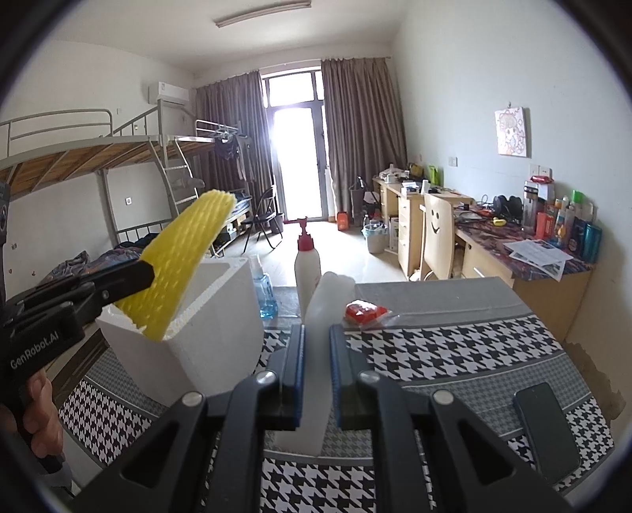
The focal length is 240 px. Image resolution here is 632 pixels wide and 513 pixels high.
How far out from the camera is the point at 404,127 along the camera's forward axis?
3.060 m

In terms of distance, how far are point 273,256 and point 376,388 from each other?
2.796 m

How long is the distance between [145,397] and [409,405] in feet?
1.323

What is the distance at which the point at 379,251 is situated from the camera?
8.622 feet

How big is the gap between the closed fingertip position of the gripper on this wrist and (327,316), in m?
0.012

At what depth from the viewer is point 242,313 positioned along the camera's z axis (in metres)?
0.309

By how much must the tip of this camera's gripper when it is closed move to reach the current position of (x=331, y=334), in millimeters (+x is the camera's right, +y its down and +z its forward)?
(6, -5, -14)

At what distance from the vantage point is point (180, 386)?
208 millimetres

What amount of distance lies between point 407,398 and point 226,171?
414.3 cm

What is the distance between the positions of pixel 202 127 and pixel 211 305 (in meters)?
2.865

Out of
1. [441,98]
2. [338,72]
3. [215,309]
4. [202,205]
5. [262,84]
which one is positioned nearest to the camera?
[202,205]

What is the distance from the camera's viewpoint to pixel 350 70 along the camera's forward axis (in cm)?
276.4

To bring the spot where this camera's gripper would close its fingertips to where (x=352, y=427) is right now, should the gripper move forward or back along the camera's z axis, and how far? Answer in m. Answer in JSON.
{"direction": "back", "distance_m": 0.063}

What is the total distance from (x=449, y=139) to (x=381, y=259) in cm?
142.7

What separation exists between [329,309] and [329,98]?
12.743 ft

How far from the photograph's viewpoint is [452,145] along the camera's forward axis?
174.3 centimetres

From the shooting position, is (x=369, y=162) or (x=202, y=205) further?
(x=369, y=162)

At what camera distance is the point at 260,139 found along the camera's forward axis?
3325 millimetres

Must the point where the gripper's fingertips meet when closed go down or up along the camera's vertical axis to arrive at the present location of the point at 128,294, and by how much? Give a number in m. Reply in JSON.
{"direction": "up", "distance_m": 0.021}

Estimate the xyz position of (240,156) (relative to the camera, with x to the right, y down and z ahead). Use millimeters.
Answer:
(-1099, -1623, 3125)

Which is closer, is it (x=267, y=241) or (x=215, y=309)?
(x=215, y=309)

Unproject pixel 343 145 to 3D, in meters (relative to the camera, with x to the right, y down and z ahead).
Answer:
(0.399, -1.859, 3.314)

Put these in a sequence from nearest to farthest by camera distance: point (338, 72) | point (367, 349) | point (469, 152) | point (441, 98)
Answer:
1. point (367, 349)
2. point (469, 152)
3. point (441, 98)
4. point (338, 72)

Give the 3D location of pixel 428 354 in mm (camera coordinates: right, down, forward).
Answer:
(175, 134, 333)

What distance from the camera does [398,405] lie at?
63mm

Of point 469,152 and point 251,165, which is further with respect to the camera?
point 251,165

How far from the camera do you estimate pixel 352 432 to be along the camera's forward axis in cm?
23.6
